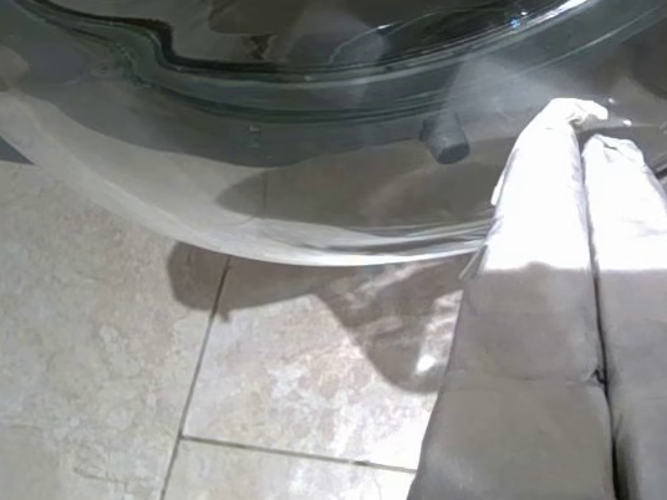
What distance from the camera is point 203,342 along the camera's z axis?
2.519ft

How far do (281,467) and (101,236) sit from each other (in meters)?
0.282

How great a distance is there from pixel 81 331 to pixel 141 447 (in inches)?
4.83

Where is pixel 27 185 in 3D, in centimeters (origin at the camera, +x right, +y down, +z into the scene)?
(-28.9, -6.4, 85.9)

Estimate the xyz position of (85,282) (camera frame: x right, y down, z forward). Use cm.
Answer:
(-22.2, 2.9, 80.9)

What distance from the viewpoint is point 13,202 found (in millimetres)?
850

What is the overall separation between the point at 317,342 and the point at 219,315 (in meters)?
0.095

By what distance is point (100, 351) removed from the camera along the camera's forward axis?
78.2cm

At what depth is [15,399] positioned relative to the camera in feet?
2.562

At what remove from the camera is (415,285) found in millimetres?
751

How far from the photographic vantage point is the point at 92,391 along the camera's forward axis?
0.771 meters

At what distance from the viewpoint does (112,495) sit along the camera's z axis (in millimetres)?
736

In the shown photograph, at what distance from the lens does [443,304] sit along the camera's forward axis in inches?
29.23

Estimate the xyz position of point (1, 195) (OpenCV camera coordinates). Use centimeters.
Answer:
(-31.1, -5.4, 85.5)

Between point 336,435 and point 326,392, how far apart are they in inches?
1.52

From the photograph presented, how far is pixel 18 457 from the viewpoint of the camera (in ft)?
2.503

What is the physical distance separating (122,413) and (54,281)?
0.146 m
